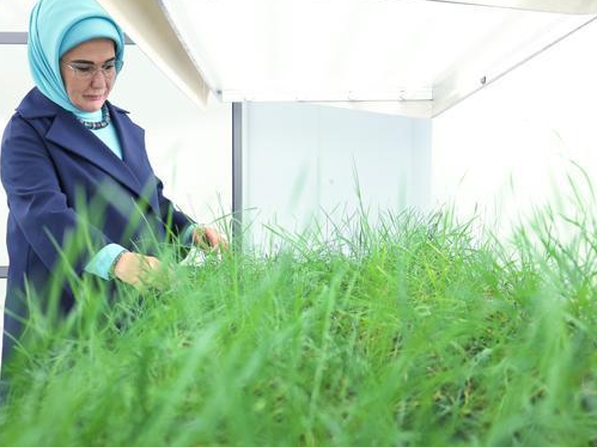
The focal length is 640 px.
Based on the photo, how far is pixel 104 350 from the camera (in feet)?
0.96

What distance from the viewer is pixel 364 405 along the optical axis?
21cm

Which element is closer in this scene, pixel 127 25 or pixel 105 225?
pixel 127 25

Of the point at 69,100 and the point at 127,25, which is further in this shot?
the point at 69,100

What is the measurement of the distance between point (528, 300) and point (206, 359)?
0.17 metres

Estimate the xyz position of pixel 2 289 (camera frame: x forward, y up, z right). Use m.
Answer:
(2.43, -0.25, -1.13)

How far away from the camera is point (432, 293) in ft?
1.38

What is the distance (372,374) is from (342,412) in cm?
2

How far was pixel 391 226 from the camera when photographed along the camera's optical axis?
2.28 ft

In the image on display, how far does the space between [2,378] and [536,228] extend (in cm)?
30

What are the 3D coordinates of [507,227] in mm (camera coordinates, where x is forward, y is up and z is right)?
(773, -5, 249)

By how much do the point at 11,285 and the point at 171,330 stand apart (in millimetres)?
795

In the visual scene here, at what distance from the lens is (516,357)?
0.80 ft

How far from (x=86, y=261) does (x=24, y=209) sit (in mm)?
251

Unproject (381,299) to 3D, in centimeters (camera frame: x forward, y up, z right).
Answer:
(35, -4, 4)

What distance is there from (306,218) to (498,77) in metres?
0.50

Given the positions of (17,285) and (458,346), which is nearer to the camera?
(458,346)

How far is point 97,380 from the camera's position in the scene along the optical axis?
0.78ft

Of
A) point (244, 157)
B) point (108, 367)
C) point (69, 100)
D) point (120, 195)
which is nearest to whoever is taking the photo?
point (108, 367)

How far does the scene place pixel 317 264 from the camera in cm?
48

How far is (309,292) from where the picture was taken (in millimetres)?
424

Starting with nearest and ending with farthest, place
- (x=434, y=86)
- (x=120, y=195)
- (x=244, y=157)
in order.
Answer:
(x=120, y=195) → (x=434, y=86) → (x=244, y=157)

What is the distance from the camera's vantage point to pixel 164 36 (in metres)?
0.91
